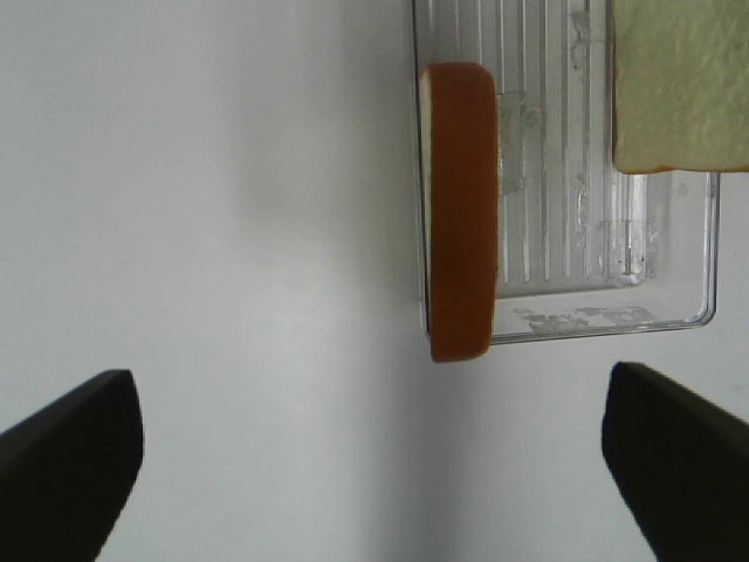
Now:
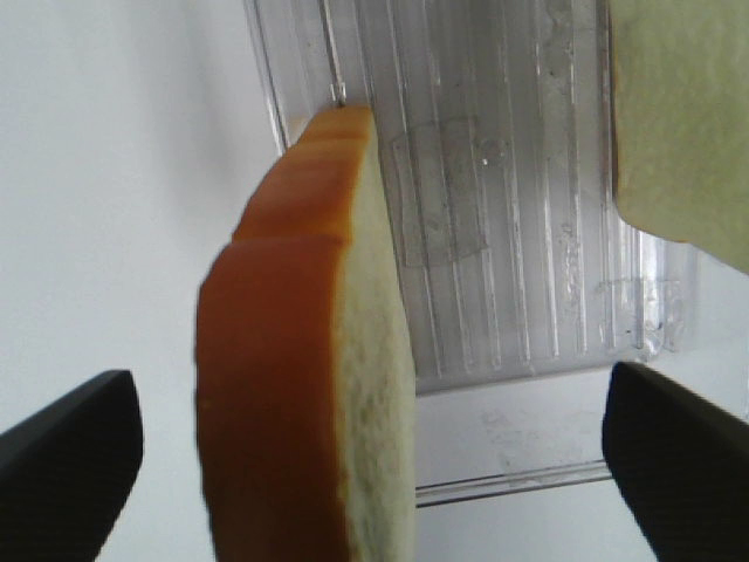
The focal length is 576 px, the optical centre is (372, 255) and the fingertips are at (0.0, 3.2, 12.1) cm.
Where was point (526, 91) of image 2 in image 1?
[557, 79]
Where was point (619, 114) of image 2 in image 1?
[619, 95]
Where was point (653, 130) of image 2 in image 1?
[641, 97]
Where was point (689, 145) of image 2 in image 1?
[664, 98]
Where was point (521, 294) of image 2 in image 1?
[545, 225]
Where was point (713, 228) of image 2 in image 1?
[678, 147]
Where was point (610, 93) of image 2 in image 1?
[612, 84]
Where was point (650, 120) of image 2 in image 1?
[639, 91]
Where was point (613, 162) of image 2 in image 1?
[613, 131]
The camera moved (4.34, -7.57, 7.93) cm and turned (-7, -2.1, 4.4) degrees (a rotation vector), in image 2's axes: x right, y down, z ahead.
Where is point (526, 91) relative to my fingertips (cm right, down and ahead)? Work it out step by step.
Match in image 1: (557, 79)
Lens distortion: small
Corrected for the turn = (557, 79) rotated by (7, 2.1, -4.4) degrees = (572, -20)
Disparity in y = -20 − 91 = -111 px
Pixels from centre = -20 − 255 = -275 px
Depth = (focal length × move down − pixels from centre × move ahead) / disparity = (576 × (-7.57) − (-275) × 7.93) / (-111) = (-4360.32 − (-2180.75)) / (-111) = -2179.57 / (-111) = 19.6 cm
Right of the camera = (x − centre x) × depth / focal length = (526 − 372) × 19.6 / 576 = 5.2 cm
Down from the camera = (y − centre y) × depth / focal length = (91 − 255) × 19.6 / 576 = -5.6 cm
Offset = (right, down, depth) − fingertips = (5.2, -5.6, 19.6) − (0.0, 3.2, 12.1) = (5.2, -8.8, 7.5) cm
Between the fingers? no
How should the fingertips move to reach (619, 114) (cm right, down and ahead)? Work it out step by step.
Match in image 1: (619, 95)
Lens distortion: small
Corrected for the turn = (619, 95) rotated by (7, 2.1, -4.4) degrees = (640, -8)
Disparity in y = -8 − 114 = -122 px
Pixels from centre = -8 − 255 = -263 px
Depth = (focal length × move down − pixels from centre × move ahead) / disparity = (576 × (-7.57) − (-263) × 7.93) / (-122) = (-4360.32 − (-2085.59)) / (-122) = -2274.73 / (-122) = 18.6 cm
Right of the camera = (x − centre x) × depth / focal length = (619 − 372) × 18.6 / 576 = 8.0 cm
Down from the camera = (y − centre y) × depth / focal length = (114 − 255) × 18.6 / 576 = -4.6 cm
Offset = (right, down, depth) − fingertips = (8.0, -4.6, 18.6) − (0.0, 3.2, 12.1) = (8.0, -7.8, 6.5) cm
Between the fingers? no
